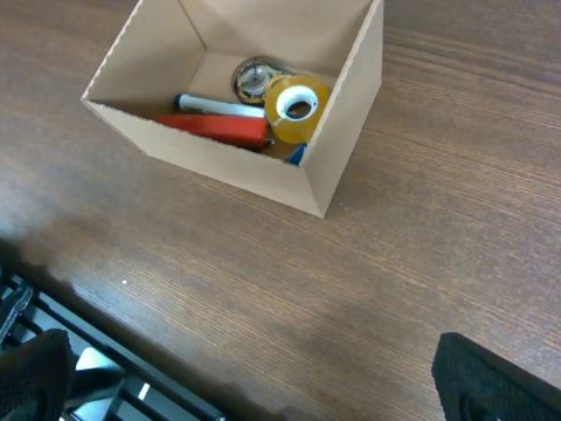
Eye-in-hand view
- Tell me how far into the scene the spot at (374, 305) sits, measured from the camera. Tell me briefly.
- The spot at (374, 305) is at a depth of 11.3 in.
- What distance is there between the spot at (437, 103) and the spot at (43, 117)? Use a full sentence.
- The 3D distance between the spot at (437, 103) and the spot at (43, 117) comes to 16.8 in.
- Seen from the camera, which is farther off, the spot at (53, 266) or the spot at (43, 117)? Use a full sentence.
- Between the spot at (53, 266) and the spot at (43, 117), the object deeper in the scene is the spot at (43, 117).
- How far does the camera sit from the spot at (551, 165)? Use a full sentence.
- Along the camera's viewing axis, the spot at (551, 165) is 11.4 in out.
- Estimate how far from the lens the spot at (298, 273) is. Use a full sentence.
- The spot at (298, 273) lies at roughly 12.1 in from the camera.
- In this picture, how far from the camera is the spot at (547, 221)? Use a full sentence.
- Judging by eye, the spot at (547, 221) is 11.0 in from the camera.
